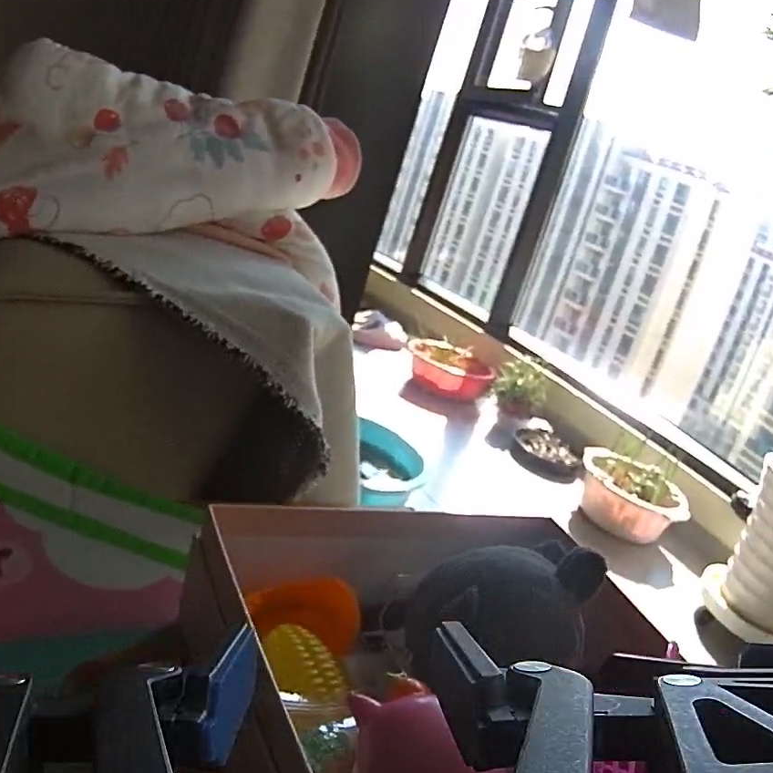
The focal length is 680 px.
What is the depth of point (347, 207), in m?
0.978
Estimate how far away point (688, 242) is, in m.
2.103
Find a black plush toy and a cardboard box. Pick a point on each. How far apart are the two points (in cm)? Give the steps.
Black plush toy: at (520, 601), depth ≈ 24.0 cm
Cardboard box: at (272, 555), depth ≈ 30.7 cm
Offset across the image ≈ 9.7 cm
Depth offset = 30.7 − 24.0 = 6.7 cm
Total distance = √(offset across the image² + depth offset²) = √(9.7² + 6.7²) = 11.8 cm
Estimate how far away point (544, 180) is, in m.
2.526
